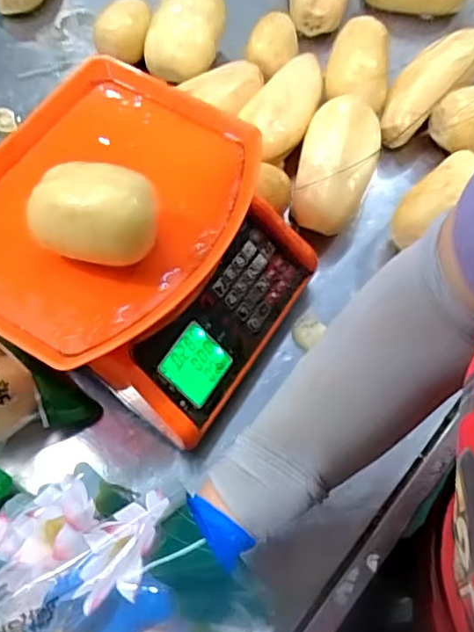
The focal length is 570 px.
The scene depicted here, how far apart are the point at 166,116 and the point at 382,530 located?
417mm

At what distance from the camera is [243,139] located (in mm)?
544

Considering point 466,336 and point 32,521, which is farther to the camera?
point 32,521

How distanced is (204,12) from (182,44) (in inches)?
1.92

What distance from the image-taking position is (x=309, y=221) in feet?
2.054

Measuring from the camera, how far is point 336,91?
2.246ft

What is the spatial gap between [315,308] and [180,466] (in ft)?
0.704

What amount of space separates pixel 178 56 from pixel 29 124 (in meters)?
0.267

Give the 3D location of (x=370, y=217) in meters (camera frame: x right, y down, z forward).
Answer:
(0.146, -0.101, 0.666)

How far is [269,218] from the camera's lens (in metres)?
0.563

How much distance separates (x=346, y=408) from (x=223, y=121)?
30.8 centimetres

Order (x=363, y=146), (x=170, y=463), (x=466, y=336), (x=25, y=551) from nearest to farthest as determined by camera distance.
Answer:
1. (x=466, y=336)
2. (x=25, y=551)
3. (x=170, y=463)
4. (x=363, y=146)

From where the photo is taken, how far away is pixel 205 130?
0.556 meters

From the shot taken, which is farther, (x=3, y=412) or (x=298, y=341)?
(x=298, y=341)

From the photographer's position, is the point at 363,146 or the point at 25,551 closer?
the point at 25,551

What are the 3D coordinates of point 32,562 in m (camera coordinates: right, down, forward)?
(-0.166, 0.201, 0.429)

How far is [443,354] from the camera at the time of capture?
1.146ft

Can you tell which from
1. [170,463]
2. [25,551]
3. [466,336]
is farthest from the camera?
[170,463]

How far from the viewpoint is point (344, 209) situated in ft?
2.076

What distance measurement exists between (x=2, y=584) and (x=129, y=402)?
7.50 inches

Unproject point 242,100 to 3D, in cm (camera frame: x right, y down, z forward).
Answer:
(0.4, -23.6, 70.2)

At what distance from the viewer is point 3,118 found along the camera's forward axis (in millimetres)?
718

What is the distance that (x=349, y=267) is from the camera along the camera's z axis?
0.633m
